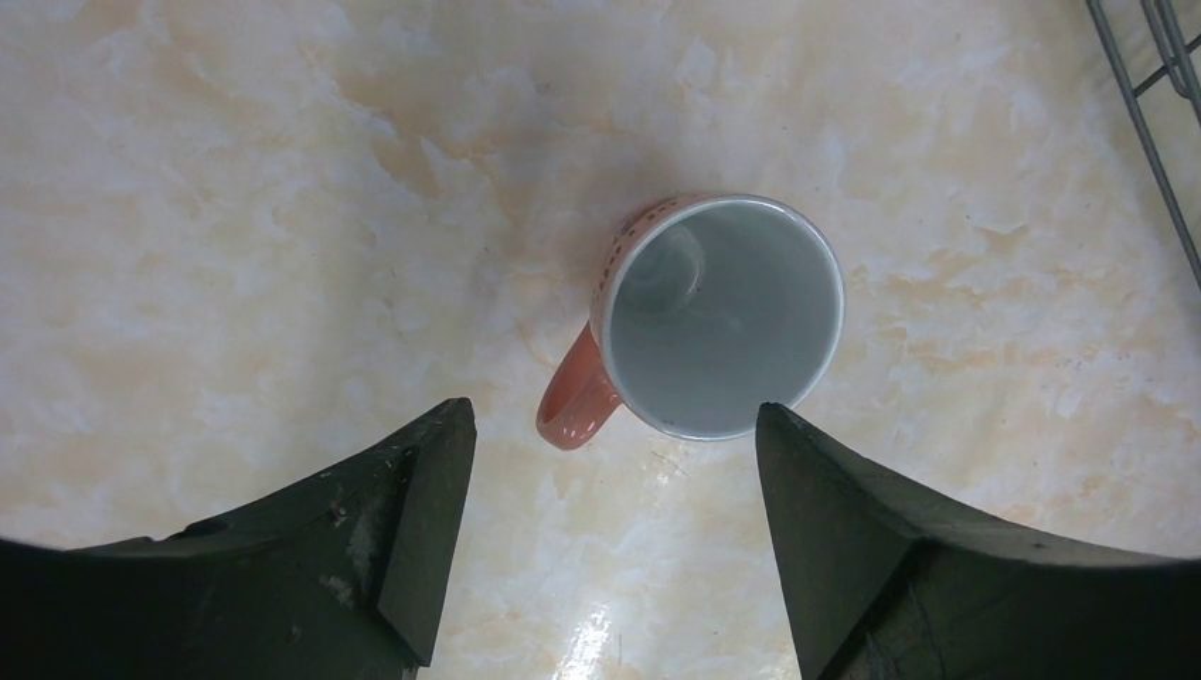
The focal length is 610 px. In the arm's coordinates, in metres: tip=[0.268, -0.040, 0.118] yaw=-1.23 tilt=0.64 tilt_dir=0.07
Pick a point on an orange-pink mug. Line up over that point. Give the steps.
Orange-pink mug: at (723, 316)
Spot straight below the gripper: (561, 325)
Gap right in the picture ≈ 0.056 m
Gap up in the picture ≈ 0.008 m
Picture right, in the arm's axes = (cos(yaw), sin(yaw)) = (cos(-1.23), sin(-1.23)) = (0.334, -0.942)
Picture up, in the arm's axes = (-sin(yaw), cos(yaw)) = (0.942, 0.334)
Move = gap right × picture right + gap up × picture up = 0.056 × (0.334, -0.942) + 0.008 × (0.942, 0.334) = (0.026, -0.050) m
Target = tip + move = (0.268, -0.040) + (0.026, -0.050) = (0.294, -0.090) m
Distance to move = √(0.026² + (-0.050)²) = 0.056 m
Lined up to begin with (within 0.02 m)? 0.056 ≥ 0.02, so no
